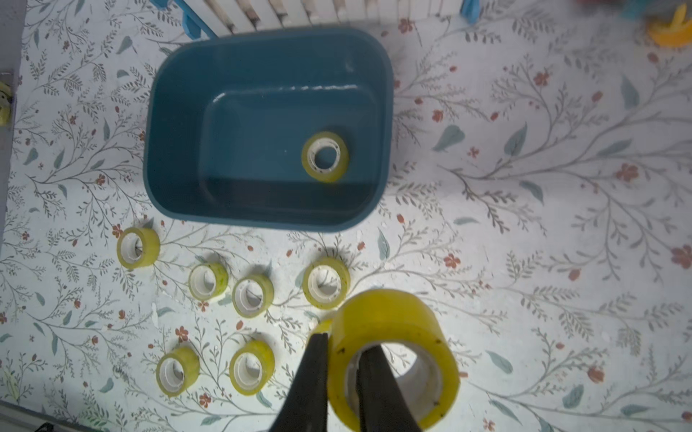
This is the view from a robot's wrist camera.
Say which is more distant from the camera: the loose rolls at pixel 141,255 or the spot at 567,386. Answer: loose rolls at pixel 141,255
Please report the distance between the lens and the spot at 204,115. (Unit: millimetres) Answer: 301
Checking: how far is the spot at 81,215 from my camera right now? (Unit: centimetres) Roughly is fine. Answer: 35
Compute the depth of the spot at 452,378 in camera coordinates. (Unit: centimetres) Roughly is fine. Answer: 8
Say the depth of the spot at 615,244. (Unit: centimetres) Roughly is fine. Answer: 21
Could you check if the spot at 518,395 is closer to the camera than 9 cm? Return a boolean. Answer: False
